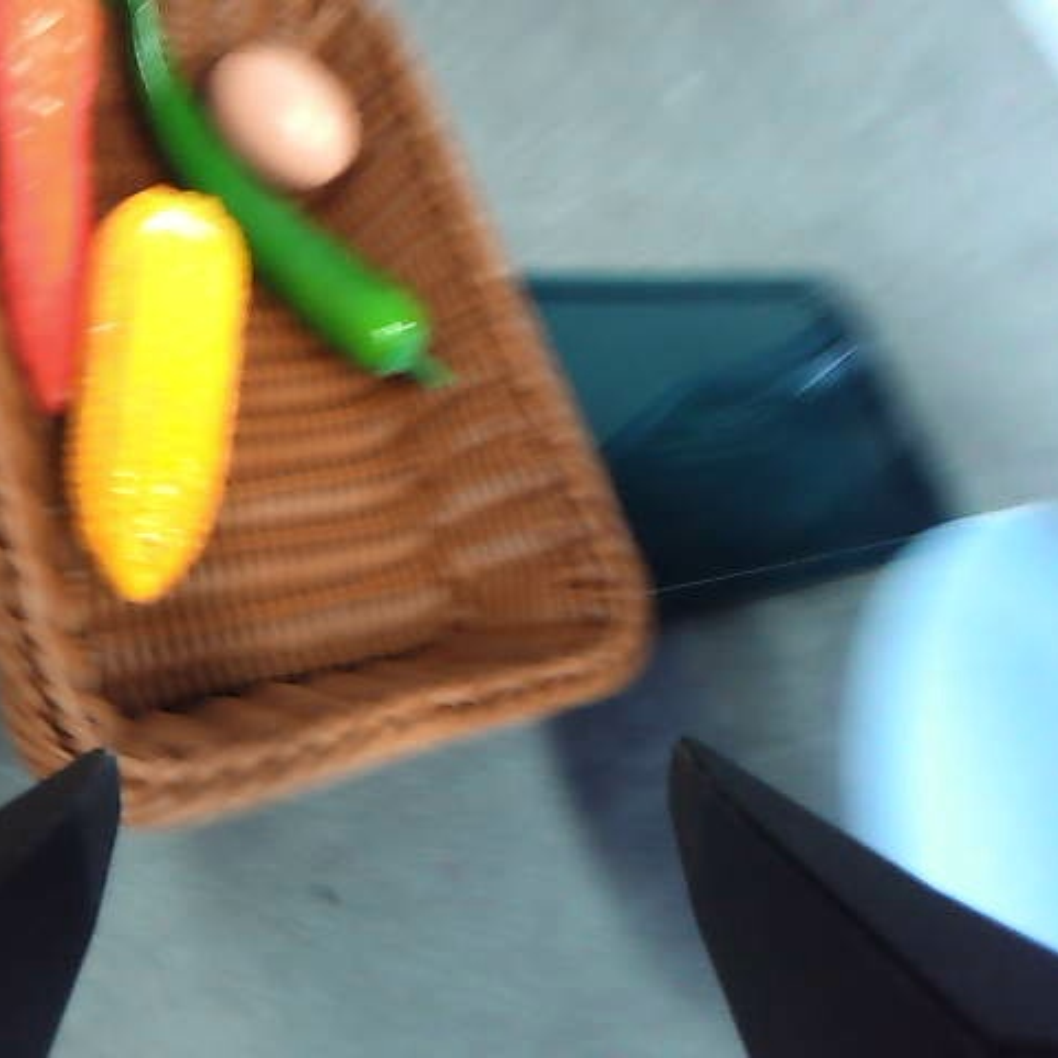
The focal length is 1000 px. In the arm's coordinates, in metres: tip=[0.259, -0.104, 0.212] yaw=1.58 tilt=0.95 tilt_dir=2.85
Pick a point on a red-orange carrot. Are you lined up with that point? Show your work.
Red-orange carrot: pixel (40, 157)
Where the gripper would land if lowered straight down: (134, 970)
Error right in the picture ≈ -0.069 m
Error up in the picture ≈ 0.222 m
Picture right, in the arm's axes = (cos(yaw), sin(yaw)) = (cos(1.58), sin(1.58)) = (-0.009, 1.000)
Picture up, in the arm's axes = (-sin(yaw), cos(yaw)) = (-1.000, -0.009)
Move = error right · picture right + error up · picture up = -0.069 · (-0.009, 1.000) + 0.222 · (-1.000, -0.009) = (-0.221, -0.071) m
New position = tip + move = (0.259, -0.104) + (-0.221, -0.071) = (0.038, -0.175) m
Length of the move = √((-0.221)² + (-0.071)²) = 0.232 m
Lined up (within 0.02 m)? 0.232 ≥ 0.02, so no
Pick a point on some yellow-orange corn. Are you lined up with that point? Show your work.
Yellow-orange corn: pixel (155, 386)
Where the gripper would land if lowered straight down: (134, 970)
Error right in the picture ≈ -0.025 m, after correcting for the viewing angle (in raw pixels, the point is right of the landing spot)
Error up in the picture ≈ 0.147 m
Picture right, in the arm's axes = (cos(yaw), sin(yaw)) = (cos(1.58), sin(1.58)) = (-0.009, 1.000)
Picture up, in the arm's axes = (-sin(yaw), cos(yaw)) = (-1.000, -0.009)
Move = error right · picture right + error up · picture up = -0.025 · (-0.009, 1.000) + 0.147 · (-1.000, -0.009) = (-0.147, -0.026) m
New position = tip + move = (0.259, -0.104) + (-0.147, -0.026) = (0.112, -0.130) m
Length of the move = √((-0.147)² + (-0.026)²) = 0.149 m
Lined up (within 0.02 m)? 0.149 ≥ 0.02, so no
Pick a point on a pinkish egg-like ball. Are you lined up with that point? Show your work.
Pinkish egg-like ball: pixel (283, 113)
Where the gripper would land if lowered straight down: (134, 970)
Error right in the picture ≈ 0.008 m
Error up in the picture ≈ 0.287 m
Picture right, in the arm's axes = (cos(yaw), sin(yaw)) = (cos(1.58), sin(1.58)) = (-0.009, 1.000)
Picture up, in the arm's axes = (-sin(yaw), cos(yaw)) = (-1.000, -0.009)
Move = error right · picture right + error up · picture up = 0.008 · (-0.009, 1.000) + 0.287 · (-1.000, -0.009) = (-0.287, 0.005) m
New position = tip + move = (0.259, -0.104) + (-0.287, 0.005) = (-0.028, -0.099) m
Length of the move = √((-0.287)² + 0.005²) = 0.287 m
Lined up (within 0.02 m)? 0.287 ≥ 0.02, so no
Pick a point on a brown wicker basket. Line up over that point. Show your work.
Brown wicker basket: pixel (404, 662)
Where the gripper would land if lowered straight down: (134, 970)
Error right in the picture ≈ 0.073 m
Error up in the picture ≈ 0.093 m
Picture right, in the arm's axes = (cos(yaw), sin(yaw)) = (cos(1.58), sin(1.58)) = (-0.009, 1.000)
Picture up, in the arm's axes = (-sin(yaw), cos(yaw)) = (-1.000, -0.009)
Move = error right · picture right + error up · picture up = 0.073 · (-0.009, 1.000) + 0.093 · (-1.000, -0.009) = (-0.094, 0.072) m
New position = tip + move = (0.259, -0.104) + (-0.094, 0.072) = (0.165, -0.032) m
Length of the move = √((-0.094)² + 0.072²) = 0.118 m
Already lined up (within 0.02 m)? 0.118 ≥ 0.02, so no
